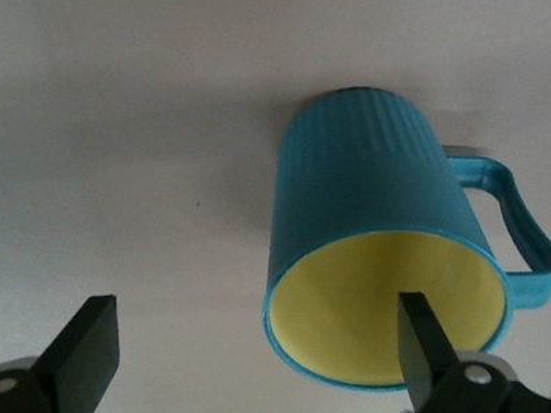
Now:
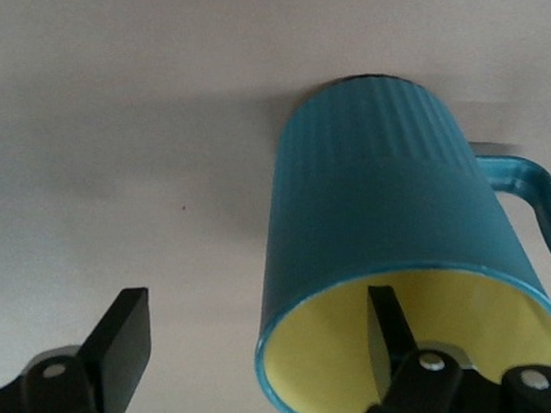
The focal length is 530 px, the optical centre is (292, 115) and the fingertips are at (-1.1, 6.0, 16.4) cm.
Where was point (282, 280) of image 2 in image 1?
[284, 247]
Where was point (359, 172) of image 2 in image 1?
[347, 163]
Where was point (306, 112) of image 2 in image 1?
[303, 119]
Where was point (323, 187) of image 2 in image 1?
[318, 176]
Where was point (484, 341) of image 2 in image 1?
[454, 303]
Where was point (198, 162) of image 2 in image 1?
[211, 163]
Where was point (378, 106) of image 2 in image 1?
[364, 113]
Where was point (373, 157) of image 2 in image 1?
[358, 152]
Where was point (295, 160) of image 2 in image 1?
[294, 157]
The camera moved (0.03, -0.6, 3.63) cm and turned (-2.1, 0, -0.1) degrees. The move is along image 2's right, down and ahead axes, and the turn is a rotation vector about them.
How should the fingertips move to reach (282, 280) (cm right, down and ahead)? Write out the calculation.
In image 1: (284, 247)
Lens distortion: small
Corrected for the turn = (284, 247) rotated by (2.1, 0, 0.1) degrees = (284, 227)
Parallax in y = 227 − 280 = -53 px
Pixels from centre = 227 − 115 = 112 px
Depth = (focal length × move down − pixels from centre × move ahead) / parallax = (530 × (-0.6) − 112 × 3.63) / (-53) = (-318 − 406.56) / (-53) = -724.56 / (-53) = 13.7 cm
Right of the camera = (x − centre x) × depth / focal length = (282 − 292) × 13.7 / 530 = -0.3 cm
Down from the camera = (y − centre y) × depth / focal length = (280 − 115) × 13.7 / 530 = 4.3 cm
From the fingertips = (right, down, depth) − fingertips = (-0.3, 4.3, 13.7) − (-1.1, 6.0, 16.4) = (0.8, -1.7, -2.7) cm
Between the fingers? no
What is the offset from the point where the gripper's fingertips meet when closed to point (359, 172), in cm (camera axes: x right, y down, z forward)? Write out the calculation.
In image 1: (347, 163)
Lens distortion: small
Corrected for the turn = (347, 163) rotated by (2.1, 0, 0.1) degrees = (347, 144)
Parallax in y = 144 − 172 = -28 px
Pixels from centre = 144 − 115 = 29 px
Depth = (focal length × move down − pixels from centre × move ahead) / parallax = (530 × (-0.6) − 29 × 3.63) / (-28) = (-318 − 105.27) / (-28) = -423.27 / (-28) = 15.1 cm
Right of the camera = (x − centre x) × depth / focal length = (359 − 292) × 15.1 / 530 = 1.9 cm
Down from the camera = (y − centre y) × depth / focal length = (172 − 115) × 15.1 / 530 = 1.6 cm
From the fingertips = (right, down, depth) − fingertips = (1.9, 1.6, 15.1) − (-1.1, 6.0, 16.4) = (3.0, -4.4, -1.3) cm
Between the fingers? no
